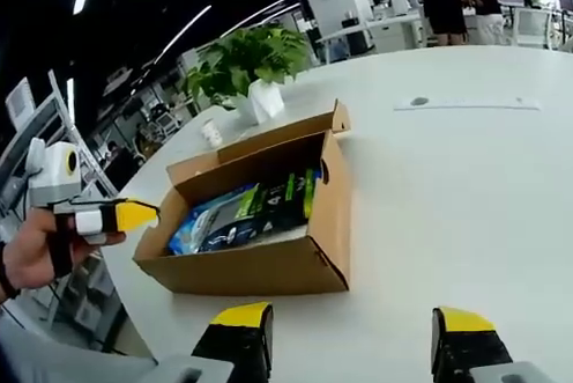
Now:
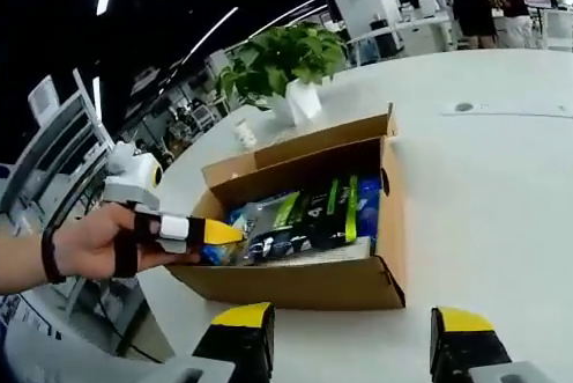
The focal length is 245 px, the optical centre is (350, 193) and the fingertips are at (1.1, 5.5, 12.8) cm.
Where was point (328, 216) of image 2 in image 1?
[287, 202]
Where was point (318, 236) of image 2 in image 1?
[279, 221]
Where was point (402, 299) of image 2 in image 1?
[344, 281]
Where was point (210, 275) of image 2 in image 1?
[171, 266]
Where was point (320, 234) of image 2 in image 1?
[281, 219]
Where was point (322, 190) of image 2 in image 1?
[280, 182]
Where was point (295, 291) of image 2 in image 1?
[244, 275]
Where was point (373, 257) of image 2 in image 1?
[306, 237]
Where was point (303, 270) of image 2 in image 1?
[248, 253]
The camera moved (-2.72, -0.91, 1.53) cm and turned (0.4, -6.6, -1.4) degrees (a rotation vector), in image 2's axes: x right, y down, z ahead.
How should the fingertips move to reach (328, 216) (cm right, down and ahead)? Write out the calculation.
Same point in image 1: (287, 202)
Lens distortion: too large to triangulate
Estimated depth ≈ 23.4 cm
Right of the camera = (x - centre x) · depth / focal length = (328 - 350) · 23.4 / 245 = -2.1 cm
Down from the camera = (y - centre y) · depth / focal length = (216 - 193) · 23.4 / 245 = 2.2 cm
From the fingertips = (right, down, depth) - fingertips = (-2.1, 2.2, 23.4) - (1.1, 5.5, 12.8) = (-3.2, -3.3, 10.6) cm
Between the fingers? no
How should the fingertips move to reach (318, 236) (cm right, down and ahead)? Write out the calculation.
Same point in image 1: (279, 221)
Lens distortion: too large to triangulate
Estimated depth ≈ 21.7 cm
Right of the camera = (x - centre x) · depth / focal length = (318 - 350) · 21.7 / 245 = -2.8 cm
Down from the camera = (y - centre y) · depth / focal length = (236 - 193) · 21.7 / 245 = 3.8 cm
From the fingertips = (right, down, depth) - fingertips = (-2.8, 3.8, 21.7) - (1.1, 5.5, 12.8) = (-3.9, -1.7, 8.9) cm
Between the fingers? no
